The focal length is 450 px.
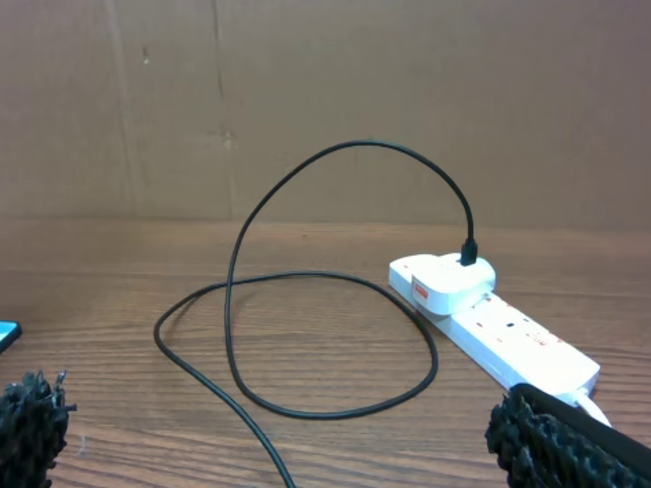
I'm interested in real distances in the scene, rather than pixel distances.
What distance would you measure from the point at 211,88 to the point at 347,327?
0.362m

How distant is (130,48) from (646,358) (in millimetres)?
642

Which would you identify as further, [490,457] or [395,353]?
[395,353]

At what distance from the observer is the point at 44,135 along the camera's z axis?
1.996 ft

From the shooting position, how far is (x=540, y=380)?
1.065ft

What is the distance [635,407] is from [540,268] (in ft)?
0.664

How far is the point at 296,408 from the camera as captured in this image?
328mm

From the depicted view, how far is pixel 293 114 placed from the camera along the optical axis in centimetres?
57.9

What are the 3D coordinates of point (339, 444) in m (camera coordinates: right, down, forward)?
(0.009, 0.135, 0.301)

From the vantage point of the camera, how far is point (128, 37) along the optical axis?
1.799ft

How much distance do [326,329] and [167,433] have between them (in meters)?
0.167

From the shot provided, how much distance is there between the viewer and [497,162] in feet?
1.937

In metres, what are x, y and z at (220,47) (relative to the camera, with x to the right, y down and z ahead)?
(-0.132, -0.247, 0.549)

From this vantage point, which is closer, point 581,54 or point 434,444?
point 434,444

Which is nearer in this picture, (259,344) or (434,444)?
(434,444)

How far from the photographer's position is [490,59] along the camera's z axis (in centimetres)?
54.0

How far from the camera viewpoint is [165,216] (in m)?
0.651
